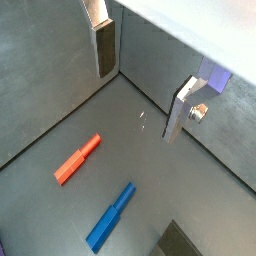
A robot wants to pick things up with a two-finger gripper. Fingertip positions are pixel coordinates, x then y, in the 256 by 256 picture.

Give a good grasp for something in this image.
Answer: [[70, 149], [91, 170]]

